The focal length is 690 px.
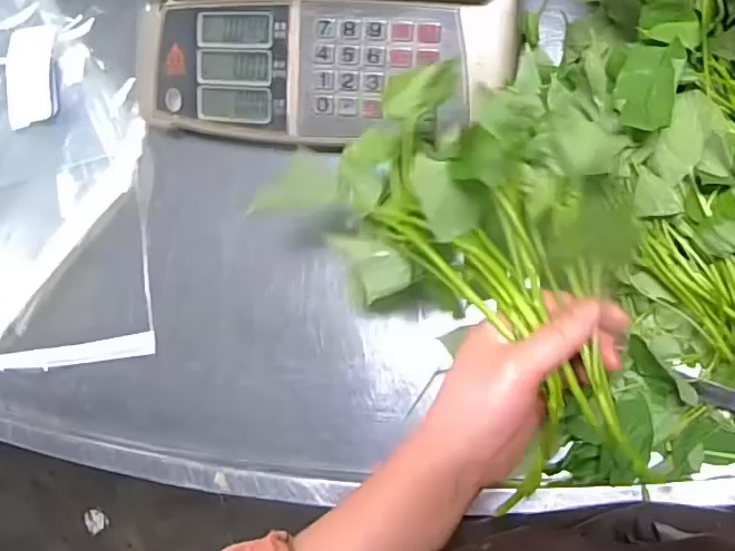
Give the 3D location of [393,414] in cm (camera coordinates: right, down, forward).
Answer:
(1.6, 10.4, 51.6)

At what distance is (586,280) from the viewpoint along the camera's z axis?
349 millimetres

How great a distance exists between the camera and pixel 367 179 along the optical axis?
44.2 centimetres

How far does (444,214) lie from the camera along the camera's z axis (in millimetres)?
376

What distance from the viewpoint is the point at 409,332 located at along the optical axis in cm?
52.3

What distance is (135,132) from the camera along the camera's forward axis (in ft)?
2.02

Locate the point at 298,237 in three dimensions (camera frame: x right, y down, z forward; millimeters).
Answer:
(-56, -28, 549)

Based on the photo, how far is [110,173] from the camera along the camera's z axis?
2.018ft

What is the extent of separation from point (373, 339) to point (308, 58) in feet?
0.71

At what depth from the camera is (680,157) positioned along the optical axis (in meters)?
0.42

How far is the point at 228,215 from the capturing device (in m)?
0.57

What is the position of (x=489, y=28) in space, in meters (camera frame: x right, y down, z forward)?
(0.082, -0.177, 0.466)

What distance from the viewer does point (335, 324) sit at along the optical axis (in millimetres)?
541
